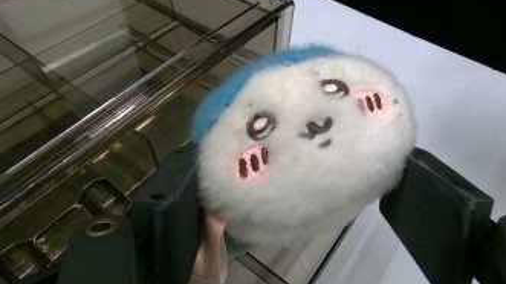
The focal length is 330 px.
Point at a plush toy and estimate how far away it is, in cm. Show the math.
Pixel: (304, 130)
Edges: (199, 167), (414, 118)
Size in the image = sqrt((414 - 199)**2 + (167 - 118)**2) = 221 px
True size ~ 5.9 cm
Distance = focal length * true size / size in the image = 330 * 5.9 / 221 = 8.8 cm
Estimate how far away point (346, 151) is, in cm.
8.4
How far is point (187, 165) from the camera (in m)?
0.084
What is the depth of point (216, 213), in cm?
8.7
